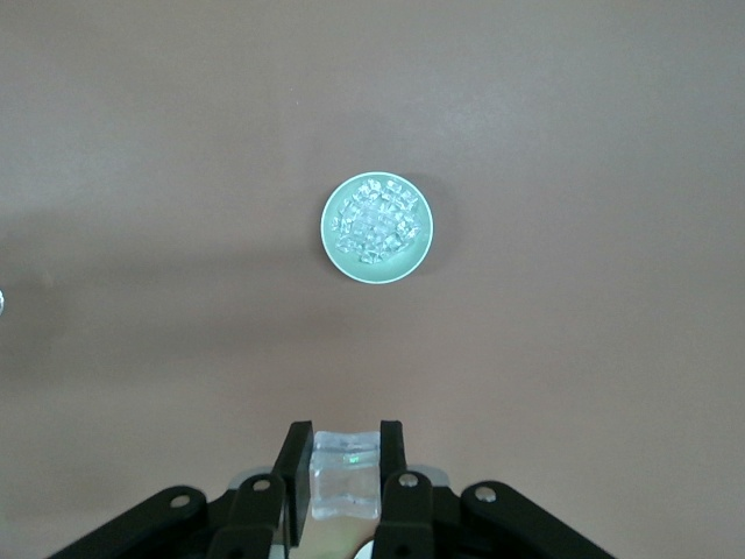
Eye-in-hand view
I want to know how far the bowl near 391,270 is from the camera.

The bowl near 391,270 sits about 56.6cm away.

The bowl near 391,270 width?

Somewhere near 13.6cm.

